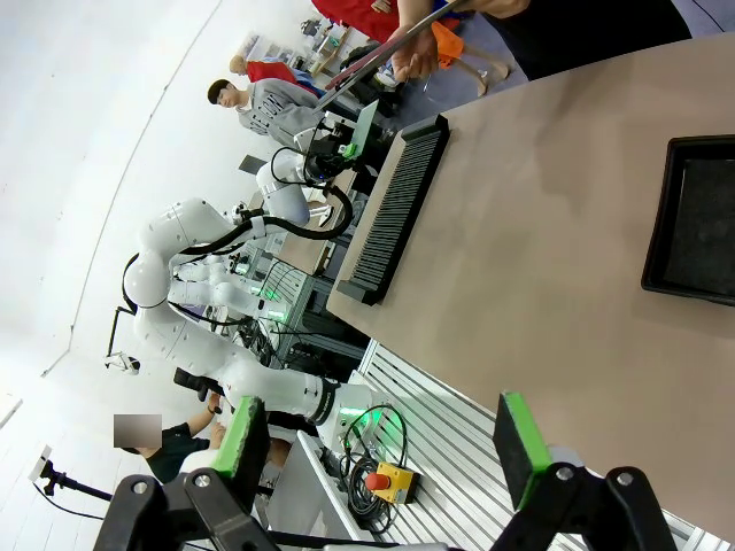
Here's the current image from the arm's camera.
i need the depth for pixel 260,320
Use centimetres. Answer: Approximately 214.3 centimetres.
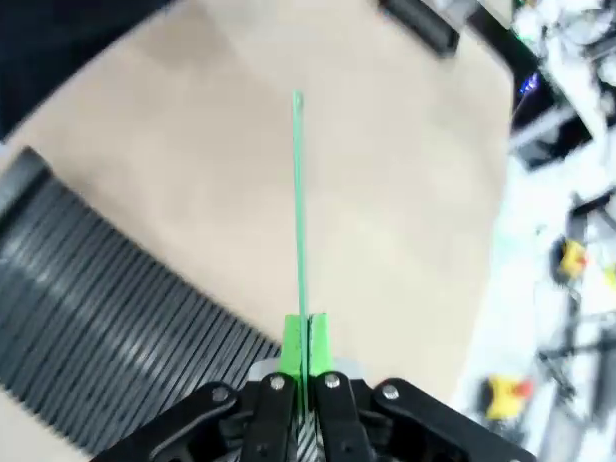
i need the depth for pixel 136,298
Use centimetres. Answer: Approximately 27.3 centimetres.
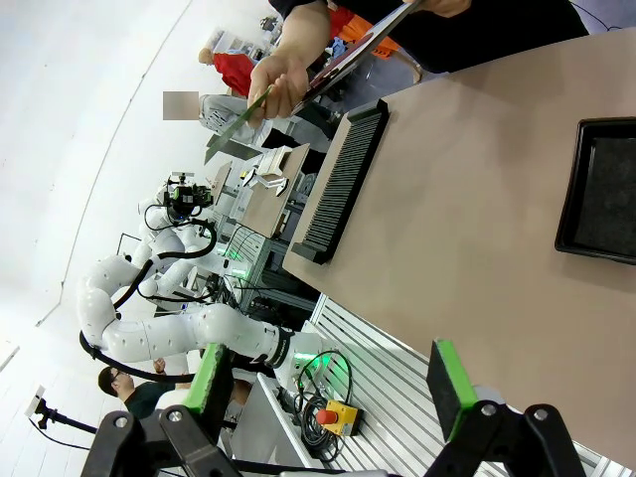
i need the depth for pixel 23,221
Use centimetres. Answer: Approximately 395.4 centimetres.
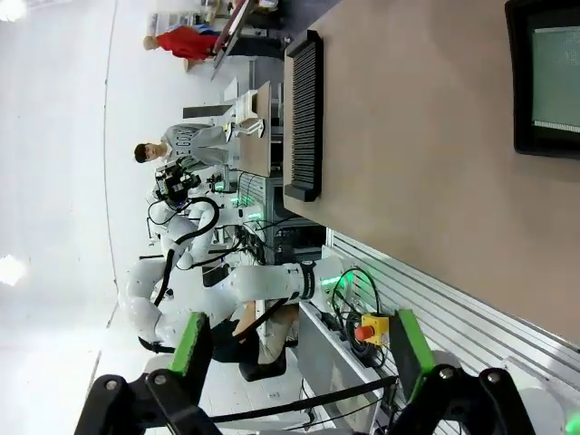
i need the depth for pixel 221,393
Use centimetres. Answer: Approximately 322.7 centimetres.
